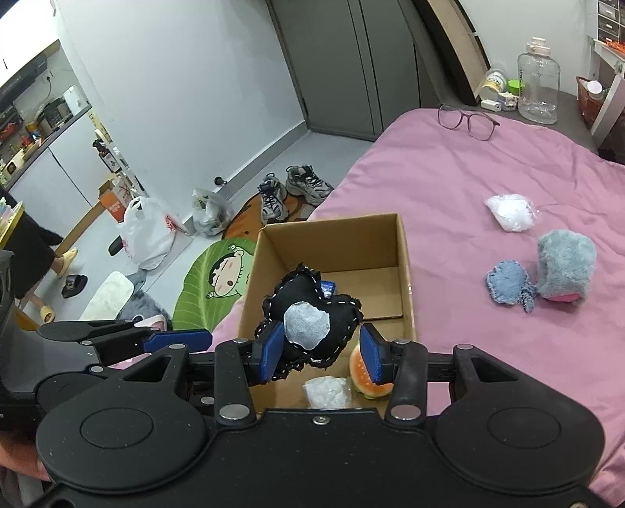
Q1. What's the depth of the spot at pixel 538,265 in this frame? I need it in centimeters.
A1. 28

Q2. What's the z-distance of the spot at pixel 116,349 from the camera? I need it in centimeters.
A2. 15

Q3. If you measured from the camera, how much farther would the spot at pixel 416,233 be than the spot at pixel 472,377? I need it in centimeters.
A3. 33

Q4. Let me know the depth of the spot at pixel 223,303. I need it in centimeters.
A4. 100

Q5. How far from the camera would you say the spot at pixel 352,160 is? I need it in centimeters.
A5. 138

